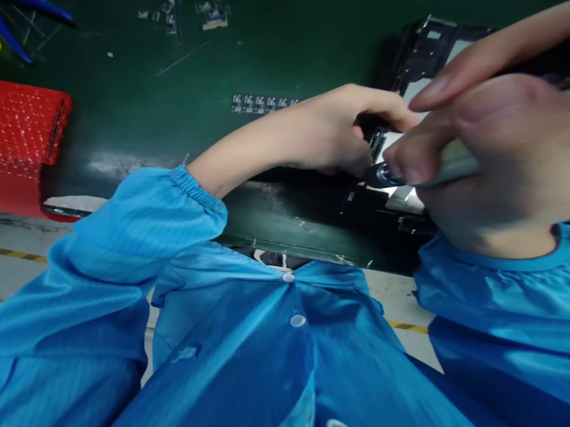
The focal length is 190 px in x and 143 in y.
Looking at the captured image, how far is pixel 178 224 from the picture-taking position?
0.132 m

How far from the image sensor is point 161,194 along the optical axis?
0.360 feet

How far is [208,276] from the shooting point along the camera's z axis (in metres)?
0.339

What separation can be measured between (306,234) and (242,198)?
0.091 meters

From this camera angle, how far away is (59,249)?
0.123m

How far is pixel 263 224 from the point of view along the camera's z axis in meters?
0.228

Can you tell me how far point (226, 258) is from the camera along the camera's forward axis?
36.0 centimetres

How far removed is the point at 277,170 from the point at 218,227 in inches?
4.78

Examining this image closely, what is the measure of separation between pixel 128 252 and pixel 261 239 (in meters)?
0.140

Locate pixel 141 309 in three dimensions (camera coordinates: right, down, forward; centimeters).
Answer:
(-16.1, 15.0, 18.5)

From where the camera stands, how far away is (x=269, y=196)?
22.8 cm

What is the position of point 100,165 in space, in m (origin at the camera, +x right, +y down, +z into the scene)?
(-0.201, -0.074, 0.164)

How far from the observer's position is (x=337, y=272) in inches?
17.14

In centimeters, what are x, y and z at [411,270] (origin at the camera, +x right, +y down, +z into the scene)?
(13.4, 8.6, 28.6)

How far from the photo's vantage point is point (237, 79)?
200 millimetres

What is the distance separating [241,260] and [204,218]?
9.48 inches

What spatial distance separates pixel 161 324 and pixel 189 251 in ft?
0.623

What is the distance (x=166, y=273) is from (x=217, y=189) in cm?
34.1
